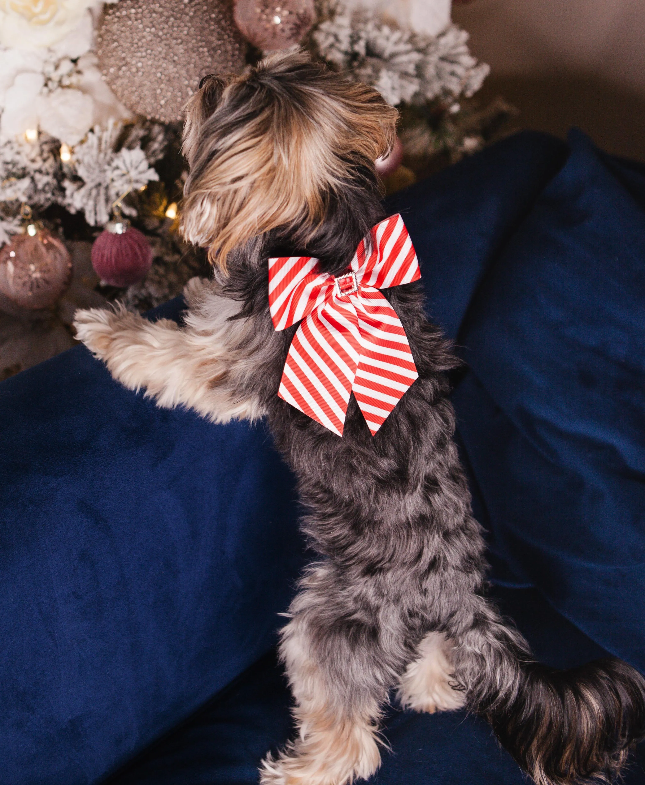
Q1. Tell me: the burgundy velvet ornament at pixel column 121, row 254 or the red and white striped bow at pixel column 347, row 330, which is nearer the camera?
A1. The red and white striped bow.

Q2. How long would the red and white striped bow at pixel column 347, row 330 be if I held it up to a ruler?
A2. 148 mm.

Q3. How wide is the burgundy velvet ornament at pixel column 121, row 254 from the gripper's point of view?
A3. 60 mm.

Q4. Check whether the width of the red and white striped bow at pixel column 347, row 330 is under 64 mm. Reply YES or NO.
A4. NO.

